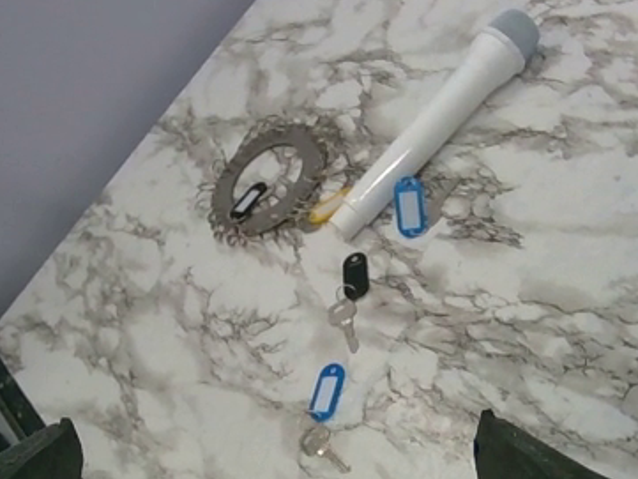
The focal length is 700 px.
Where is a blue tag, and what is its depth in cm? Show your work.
Location: (329, 382)
Endpoints: (318, 419), (336, 364)
Size in the image = √((336 - 318)² + (419 - 364)²) = 58 px
Actual size ≈ 4.7 cm
Depth = focal length × actual size / size in the image = 700 × 4.7 / 58 = 56.7 cm
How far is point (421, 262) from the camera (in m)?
0.56
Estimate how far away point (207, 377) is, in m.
0.62
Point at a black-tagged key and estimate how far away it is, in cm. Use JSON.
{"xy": [357, 283], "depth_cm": 57.3}
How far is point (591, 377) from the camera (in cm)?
44.1
